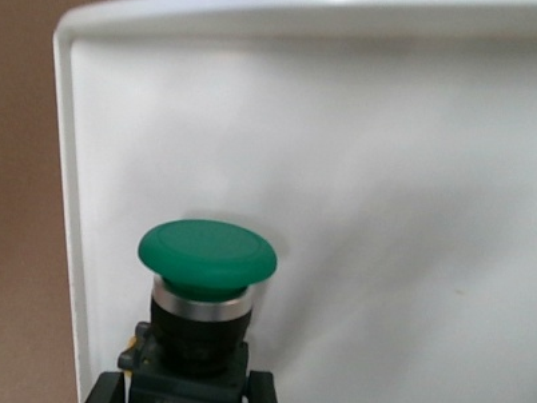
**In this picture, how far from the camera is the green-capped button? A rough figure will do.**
14 cm

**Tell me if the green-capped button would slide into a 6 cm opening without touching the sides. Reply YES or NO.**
YES

